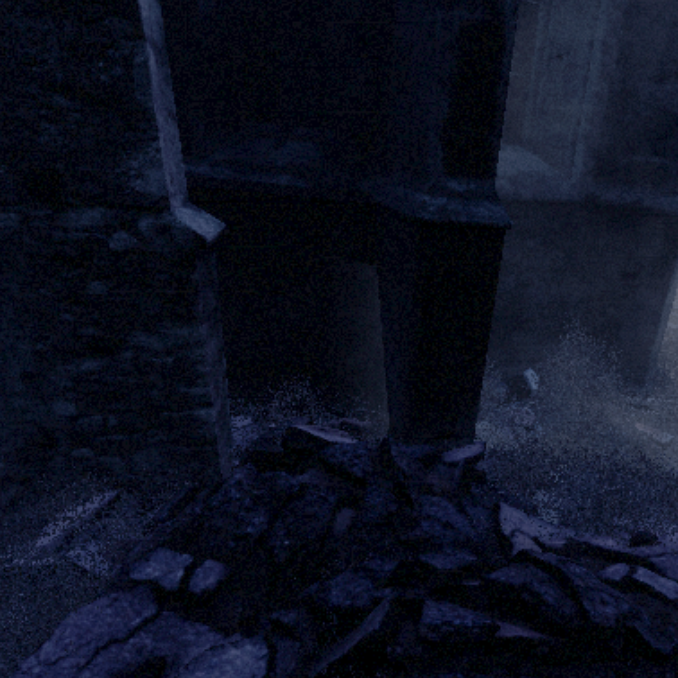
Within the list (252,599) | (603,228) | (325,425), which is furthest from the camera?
(603,228)

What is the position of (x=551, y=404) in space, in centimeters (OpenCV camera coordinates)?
(229, 71, 585)

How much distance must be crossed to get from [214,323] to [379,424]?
1844 millimetres

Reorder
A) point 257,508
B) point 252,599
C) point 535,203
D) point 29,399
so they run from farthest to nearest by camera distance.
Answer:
point 535,203 → point 29,399 → point 257,508 → point 252,599

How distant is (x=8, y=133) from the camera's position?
3.54 metres

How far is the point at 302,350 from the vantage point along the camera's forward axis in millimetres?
5723

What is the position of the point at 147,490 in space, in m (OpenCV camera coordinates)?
(-1.33, 1.10, 4.25)

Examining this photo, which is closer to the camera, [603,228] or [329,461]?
[329,461]

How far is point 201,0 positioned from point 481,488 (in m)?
4.80

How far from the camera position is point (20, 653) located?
10.1 feet

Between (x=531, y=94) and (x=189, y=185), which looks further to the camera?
(x=531, y=94)

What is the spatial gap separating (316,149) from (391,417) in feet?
8.80

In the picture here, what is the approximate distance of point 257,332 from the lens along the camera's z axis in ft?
18.9

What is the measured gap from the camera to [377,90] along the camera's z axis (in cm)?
534

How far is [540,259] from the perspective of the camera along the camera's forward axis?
6156 millimetres

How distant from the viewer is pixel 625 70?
5940 millimetres

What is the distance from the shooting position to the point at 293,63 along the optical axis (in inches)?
224

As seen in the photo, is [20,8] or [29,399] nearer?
[20,8]

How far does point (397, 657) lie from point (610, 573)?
151cm

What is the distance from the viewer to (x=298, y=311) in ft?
18.3

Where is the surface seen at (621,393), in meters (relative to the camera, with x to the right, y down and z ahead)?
(3.04, 0.59, 5.76)

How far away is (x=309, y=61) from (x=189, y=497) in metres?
4.04

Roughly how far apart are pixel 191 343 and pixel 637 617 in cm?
316
